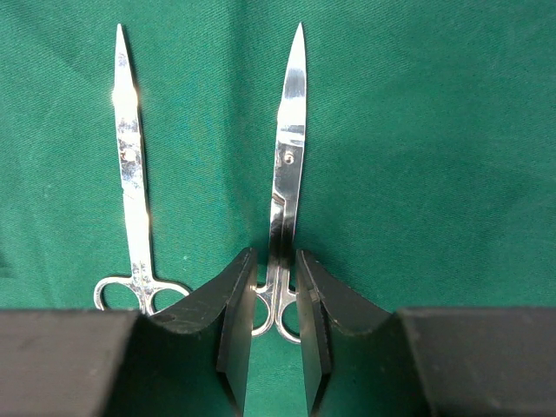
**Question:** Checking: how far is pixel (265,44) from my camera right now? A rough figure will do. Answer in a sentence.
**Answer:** It's roughly 12 cm from the lens.

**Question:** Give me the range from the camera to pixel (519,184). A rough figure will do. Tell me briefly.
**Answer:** About 13 cm from the camera.

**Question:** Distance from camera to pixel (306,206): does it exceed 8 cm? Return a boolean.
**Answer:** True

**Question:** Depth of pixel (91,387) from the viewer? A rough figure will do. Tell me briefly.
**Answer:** Approximately 3 cm.

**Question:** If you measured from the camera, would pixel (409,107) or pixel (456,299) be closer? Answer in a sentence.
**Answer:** It looks like pixel (409,107) is nearer.

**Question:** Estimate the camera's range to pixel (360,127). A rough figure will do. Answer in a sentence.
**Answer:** It's about 13 cm away.

